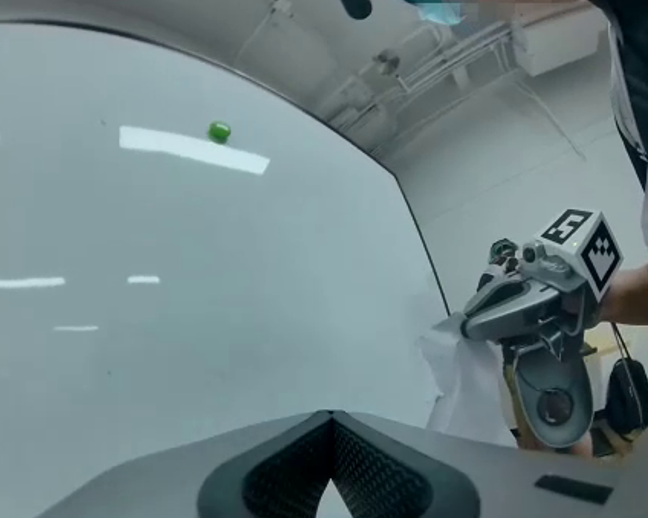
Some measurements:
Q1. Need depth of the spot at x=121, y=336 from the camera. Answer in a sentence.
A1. The spot at x=121, y=336 has a depth from the camera of 5.3 inches.

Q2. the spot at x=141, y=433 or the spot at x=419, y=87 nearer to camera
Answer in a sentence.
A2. In this photo, of the spot at x=141, y=433 and the spot at x=419, y=87, the one closer to the camera is the spot at x=141, y=433.

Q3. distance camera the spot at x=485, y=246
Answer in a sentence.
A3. The spot at x=485, y=246 has a depth from the camera of 68.8 inches.

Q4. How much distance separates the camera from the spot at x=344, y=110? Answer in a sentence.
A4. The range from the camera to the spot at x=344, y=110 is 79.7 inches.

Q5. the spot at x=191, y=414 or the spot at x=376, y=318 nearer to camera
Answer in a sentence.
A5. Comparing how far the spot at x=191, y=414 and the spot at x=376, y=318 are from the camera, the nearer is the spot at x=191, y=414.

